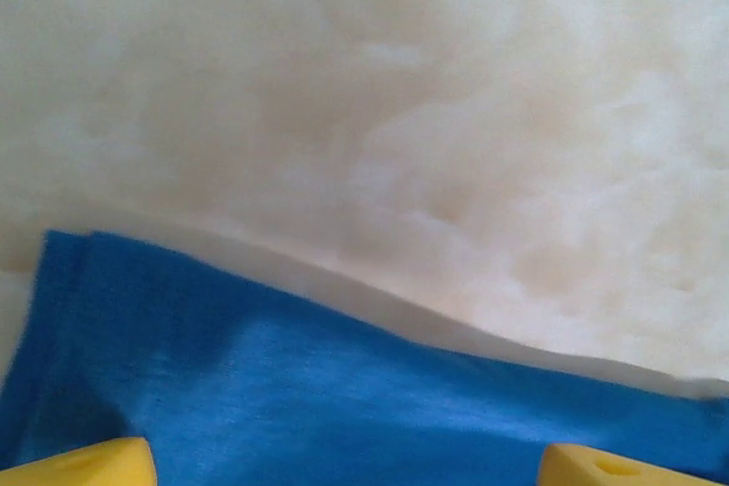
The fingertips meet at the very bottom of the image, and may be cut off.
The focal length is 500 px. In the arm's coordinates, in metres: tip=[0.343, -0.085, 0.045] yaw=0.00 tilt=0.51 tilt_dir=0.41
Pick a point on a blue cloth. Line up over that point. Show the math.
Blue cloth: at (326, 447)
Where the gripper would land: (304, 417)
Gap right in the picture ≈ 0.006 m
Gap up in the picture ≈ -0.011 m
Picture right, in the arm's axes = (cos(yaw), sin(yaw)) = (cos(0.00), sin(0.00)) = (1.000, 0.000)
Picture up, in the arm's axes = (-sin(yaw), cos(yaw)) = (0.000, 1.000)
Move = gap right · picture right + gap up · picture up = 0.006 · (1.000, 0.000) + (-0.011) · (0.000, 1.000) = (0.006, -0.011) m
New position = tip + move = (0.343, -0.085) + (0.006, -0.011) = (0.349, -0.096) m
Length of the move = √(0.006² + (-0.011)²) = 0.013 m
Lined up to begin with (within 0.02 m)? 0.013 < 0.02, so yes
